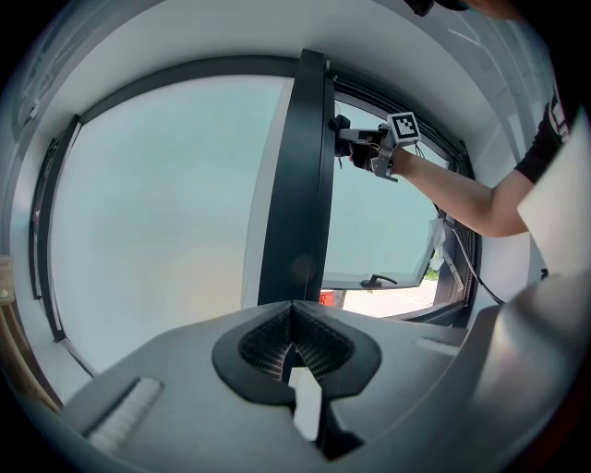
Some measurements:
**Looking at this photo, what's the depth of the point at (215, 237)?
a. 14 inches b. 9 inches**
a

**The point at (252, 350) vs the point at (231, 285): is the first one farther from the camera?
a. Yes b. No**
b

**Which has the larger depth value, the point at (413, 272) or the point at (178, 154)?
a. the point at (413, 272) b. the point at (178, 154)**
a

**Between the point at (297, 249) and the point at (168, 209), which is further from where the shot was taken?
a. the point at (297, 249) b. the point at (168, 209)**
b

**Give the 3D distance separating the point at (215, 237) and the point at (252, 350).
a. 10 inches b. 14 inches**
b

